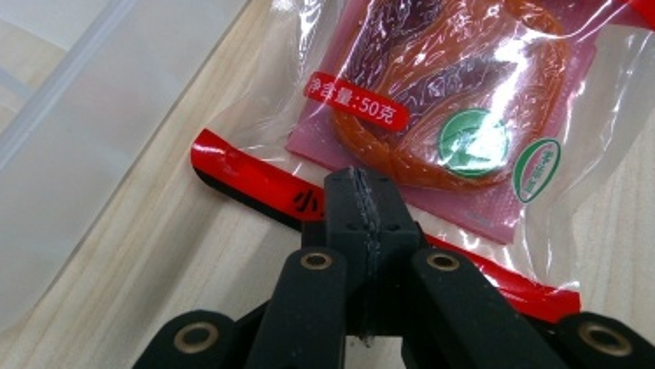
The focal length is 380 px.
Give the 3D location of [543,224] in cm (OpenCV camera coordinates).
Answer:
(6.6, 1.2, 11.7)

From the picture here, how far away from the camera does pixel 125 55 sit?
0.263 ft

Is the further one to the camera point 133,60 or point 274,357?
point 133,60

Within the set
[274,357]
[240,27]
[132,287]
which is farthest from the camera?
[240,27]

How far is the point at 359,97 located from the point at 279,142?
3.8cm

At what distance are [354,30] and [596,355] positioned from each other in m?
0.078

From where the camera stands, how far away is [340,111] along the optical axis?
91 mm

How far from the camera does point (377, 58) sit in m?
0.090

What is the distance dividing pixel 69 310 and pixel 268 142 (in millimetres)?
73

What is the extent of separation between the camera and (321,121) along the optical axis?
0.095 m

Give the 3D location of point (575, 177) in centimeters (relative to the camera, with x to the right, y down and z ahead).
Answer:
(7.9, -0.2, 12.2)

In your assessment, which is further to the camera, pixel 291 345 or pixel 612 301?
pixel 612 301

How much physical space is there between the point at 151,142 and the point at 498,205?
4.22 inches

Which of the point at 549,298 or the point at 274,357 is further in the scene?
the point at 549,298

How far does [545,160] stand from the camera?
102mm

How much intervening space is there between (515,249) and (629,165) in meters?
0.051

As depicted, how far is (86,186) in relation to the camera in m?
0.092

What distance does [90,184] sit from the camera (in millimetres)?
94

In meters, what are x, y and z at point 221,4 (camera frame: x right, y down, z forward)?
(-0.032, -0.054, 0.111)

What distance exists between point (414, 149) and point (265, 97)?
5.8 centimetres

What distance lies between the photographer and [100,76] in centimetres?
7.6

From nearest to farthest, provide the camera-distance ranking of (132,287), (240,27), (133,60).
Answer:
(133,60), (132,287), (240,27)

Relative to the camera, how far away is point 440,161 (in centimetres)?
9.8
